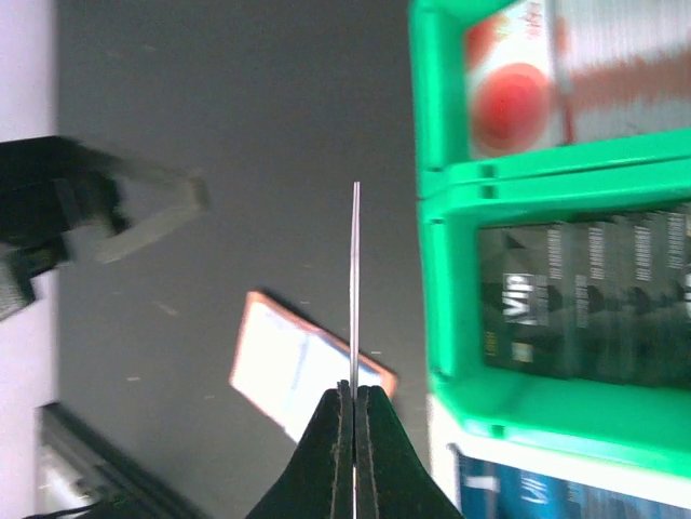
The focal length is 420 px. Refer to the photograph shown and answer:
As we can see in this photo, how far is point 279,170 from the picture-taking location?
0.373 metres

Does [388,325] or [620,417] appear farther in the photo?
[388,325]

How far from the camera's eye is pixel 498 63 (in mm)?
243

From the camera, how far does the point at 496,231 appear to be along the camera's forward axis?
0.257 metres

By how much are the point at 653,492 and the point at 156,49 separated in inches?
21.97

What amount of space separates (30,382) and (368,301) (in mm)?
720

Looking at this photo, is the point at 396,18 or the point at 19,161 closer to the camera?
the point at 19,161

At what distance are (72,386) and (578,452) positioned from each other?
71.4 centimetres

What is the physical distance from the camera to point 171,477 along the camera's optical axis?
505 millimetres

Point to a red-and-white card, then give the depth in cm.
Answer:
(540, 87), 22.8 cm

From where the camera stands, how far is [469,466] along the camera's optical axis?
0.246 meters

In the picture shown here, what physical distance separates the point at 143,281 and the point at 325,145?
1.018 feet

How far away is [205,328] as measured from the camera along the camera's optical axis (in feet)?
1.468

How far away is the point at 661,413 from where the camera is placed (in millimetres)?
188

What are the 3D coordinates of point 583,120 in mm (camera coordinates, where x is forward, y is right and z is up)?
(218, 127, 73)

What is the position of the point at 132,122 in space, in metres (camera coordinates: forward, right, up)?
(0.507, -0.253, 0.167)

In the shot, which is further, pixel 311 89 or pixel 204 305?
pixel 204 305

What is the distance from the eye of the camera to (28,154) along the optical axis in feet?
0.616
